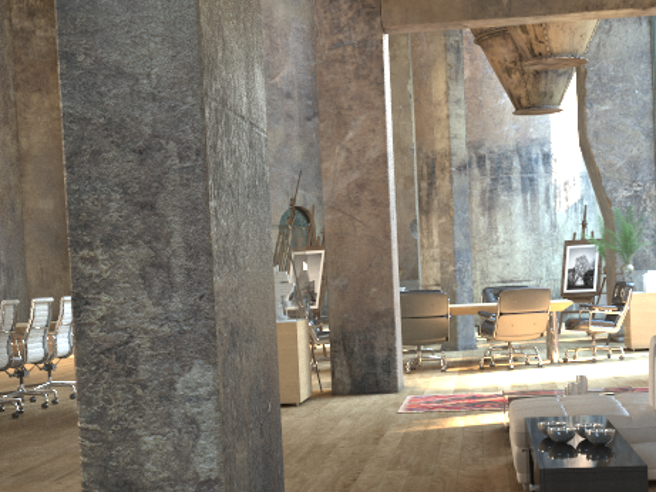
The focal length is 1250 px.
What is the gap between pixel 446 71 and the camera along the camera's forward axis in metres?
17.4

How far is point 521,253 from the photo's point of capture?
80.7 feet

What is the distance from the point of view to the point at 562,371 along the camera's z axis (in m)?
12.9

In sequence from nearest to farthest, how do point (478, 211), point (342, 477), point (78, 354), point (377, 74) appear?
point (78, 354) < point (342, 477) < point (377, 74) < point (478, 211)

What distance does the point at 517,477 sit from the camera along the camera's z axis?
6.00 m

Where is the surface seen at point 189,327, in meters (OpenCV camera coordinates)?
(-0.42, 0.25, 3.77)

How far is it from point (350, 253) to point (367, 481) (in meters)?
5.12

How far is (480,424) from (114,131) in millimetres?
5406

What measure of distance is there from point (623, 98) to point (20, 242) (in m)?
13.5

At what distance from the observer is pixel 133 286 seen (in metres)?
3.80

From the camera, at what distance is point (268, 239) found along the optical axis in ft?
15.7

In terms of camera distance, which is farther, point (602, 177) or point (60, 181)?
point (60, 181)

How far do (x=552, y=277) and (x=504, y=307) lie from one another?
1171cm

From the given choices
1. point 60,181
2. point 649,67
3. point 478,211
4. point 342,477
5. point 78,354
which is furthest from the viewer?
point 60,181

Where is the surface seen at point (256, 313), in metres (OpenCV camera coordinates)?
(-0.25, 0.24, 4.46)

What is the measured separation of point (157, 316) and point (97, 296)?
0.20 metres

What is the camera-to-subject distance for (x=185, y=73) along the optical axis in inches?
149

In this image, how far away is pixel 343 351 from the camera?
1144 cm

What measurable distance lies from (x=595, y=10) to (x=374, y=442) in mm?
5105

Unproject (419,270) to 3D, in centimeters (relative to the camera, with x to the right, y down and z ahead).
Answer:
(133, 37, 1832)

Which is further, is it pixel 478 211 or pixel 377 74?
pixel 478 211

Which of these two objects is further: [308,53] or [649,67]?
[308,53]

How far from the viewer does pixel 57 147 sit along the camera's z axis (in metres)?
26.4
